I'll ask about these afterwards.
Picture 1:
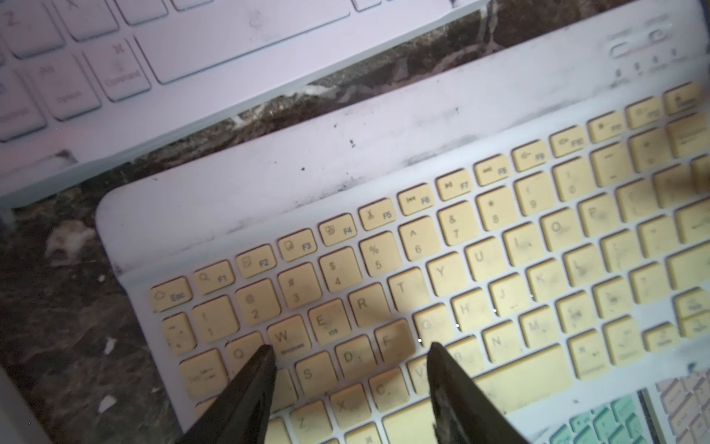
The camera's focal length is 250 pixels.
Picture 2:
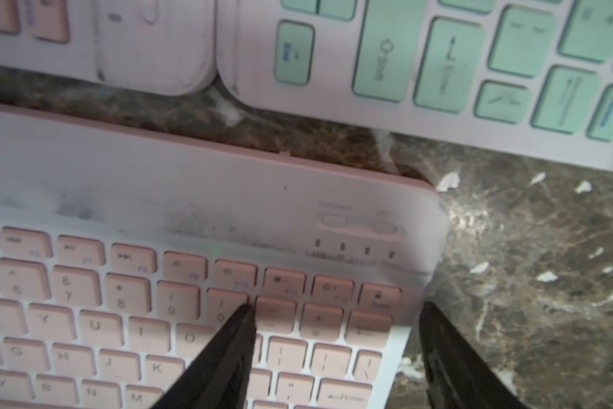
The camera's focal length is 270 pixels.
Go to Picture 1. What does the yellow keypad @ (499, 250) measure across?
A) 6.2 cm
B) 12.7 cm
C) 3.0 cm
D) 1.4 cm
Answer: D
